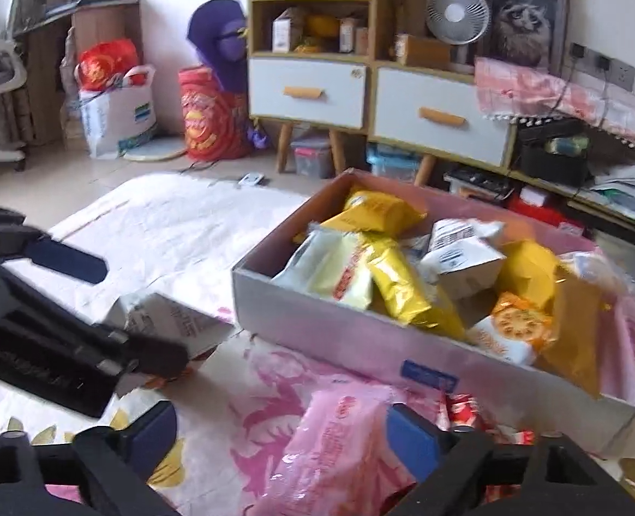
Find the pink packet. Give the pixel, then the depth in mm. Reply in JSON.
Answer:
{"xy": [339, 450], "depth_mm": 161}

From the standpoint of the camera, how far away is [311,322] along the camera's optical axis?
227mm

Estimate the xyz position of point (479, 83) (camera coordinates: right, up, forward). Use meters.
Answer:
(0.410, 0.449, 0.902)

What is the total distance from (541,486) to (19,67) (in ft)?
7.039

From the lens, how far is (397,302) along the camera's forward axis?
0.213m

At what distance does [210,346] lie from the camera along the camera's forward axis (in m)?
0.215

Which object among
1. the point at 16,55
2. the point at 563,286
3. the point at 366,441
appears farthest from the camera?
the point at 16,55

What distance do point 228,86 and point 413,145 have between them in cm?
63.6

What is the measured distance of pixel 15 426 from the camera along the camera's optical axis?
0.179 metres

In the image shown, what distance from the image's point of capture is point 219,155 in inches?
55.81

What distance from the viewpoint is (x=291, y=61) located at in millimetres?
1079

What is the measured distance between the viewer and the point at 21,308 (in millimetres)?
104

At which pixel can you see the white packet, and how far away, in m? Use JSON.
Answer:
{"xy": [171, 319], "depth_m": 0.206}

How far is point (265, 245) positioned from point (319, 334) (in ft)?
0.235

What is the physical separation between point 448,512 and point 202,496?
0.148 metres

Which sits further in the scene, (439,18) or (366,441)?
(439,18)

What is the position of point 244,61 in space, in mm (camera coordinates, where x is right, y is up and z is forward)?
(-224, 646, 1199)

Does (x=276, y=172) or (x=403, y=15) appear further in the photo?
(x=276, y=172)

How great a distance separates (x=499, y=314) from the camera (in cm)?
23.7
